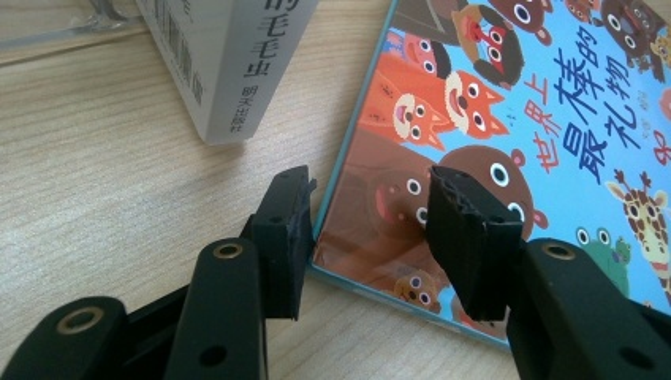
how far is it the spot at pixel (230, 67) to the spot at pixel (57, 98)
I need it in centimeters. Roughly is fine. 6 centimeters.
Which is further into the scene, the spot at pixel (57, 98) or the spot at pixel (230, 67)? The spot at pixel (57, 98).
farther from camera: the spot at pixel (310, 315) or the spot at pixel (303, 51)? The spot at pixel (303, 51).
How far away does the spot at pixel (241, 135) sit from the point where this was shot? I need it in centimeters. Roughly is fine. 10 centimeters.
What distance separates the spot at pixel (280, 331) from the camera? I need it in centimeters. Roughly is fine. 10 centimeters.
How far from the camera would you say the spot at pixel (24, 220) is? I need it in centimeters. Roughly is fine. 9 centimeters.
